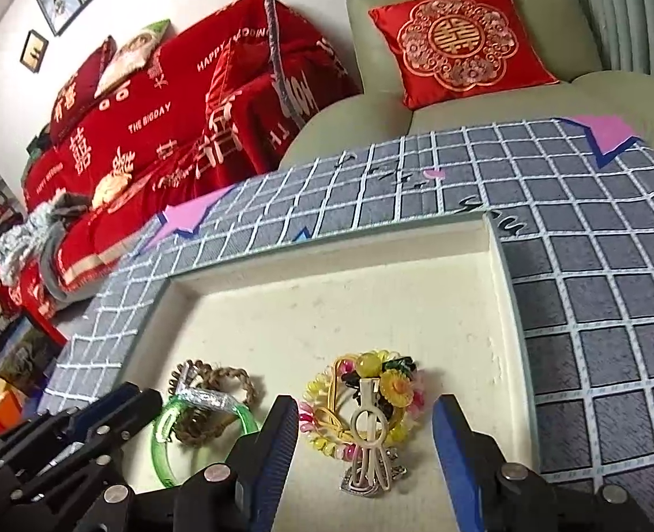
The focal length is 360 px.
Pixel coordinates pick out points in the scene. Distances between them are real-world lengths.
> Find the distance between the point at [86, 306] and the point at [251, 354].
1.832 metres
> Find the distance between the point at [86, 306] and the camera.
1.584 metres
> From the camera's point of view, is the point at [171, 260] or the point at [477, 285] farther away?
The point at [171, 260]
